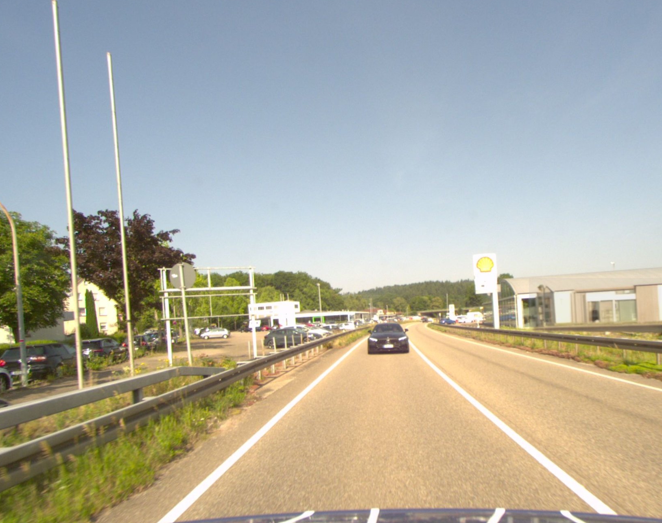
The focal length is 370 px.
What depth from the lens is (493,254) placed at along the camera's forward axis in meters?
31.7

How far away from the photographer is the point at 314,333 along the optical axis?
27.6m

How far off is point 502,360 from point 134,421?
12324 millimetres

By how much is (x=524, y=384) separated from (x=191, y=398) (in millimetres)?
7396

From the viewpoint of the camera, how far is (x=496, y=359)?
43.6ft

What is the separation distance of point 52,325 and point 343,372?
119ft

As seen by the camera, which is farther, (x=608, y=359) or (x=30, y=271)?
(x=30, y=271)

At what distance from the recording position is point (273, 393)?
29.1 feet

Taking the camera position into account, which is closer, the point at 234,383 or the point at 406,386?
the point at 234,383

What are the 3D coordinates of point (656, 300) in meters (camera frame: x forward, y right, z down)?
(35.58, 35.03, 3.94)

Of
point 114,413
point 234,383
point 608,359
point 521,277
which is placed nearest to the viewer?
point 114,413

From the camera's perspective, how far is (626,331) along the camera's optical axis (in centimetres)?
2391

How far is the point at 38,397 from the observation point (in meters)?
11.0

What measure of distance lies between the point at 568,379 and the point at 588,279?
39.5 m

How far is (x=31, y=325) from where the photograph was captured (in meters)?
36.2

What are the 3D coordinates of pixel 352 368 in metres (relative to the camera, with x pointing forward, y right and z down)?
(12.83, 0.81, 3.81)

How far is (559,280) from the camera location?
135 feet

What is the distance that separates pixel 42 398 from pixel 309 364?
8.11m

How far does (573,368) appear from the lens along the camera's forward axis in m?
10.2

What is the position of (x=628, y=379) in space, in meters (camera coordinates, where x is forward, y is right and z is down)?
(8.06, 7.46, 2.90)

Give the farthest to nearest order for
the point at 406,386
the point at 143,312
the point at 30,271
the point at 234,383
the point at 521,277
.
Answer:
the point at 521,277 > the point at 30,271 > the point at 143,312 > the point at 406,386 > the point at 234,383

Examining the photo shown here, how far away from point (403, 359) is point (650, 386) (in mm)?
8537

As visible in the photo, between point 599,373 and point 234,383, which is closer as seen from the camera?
point 234,383
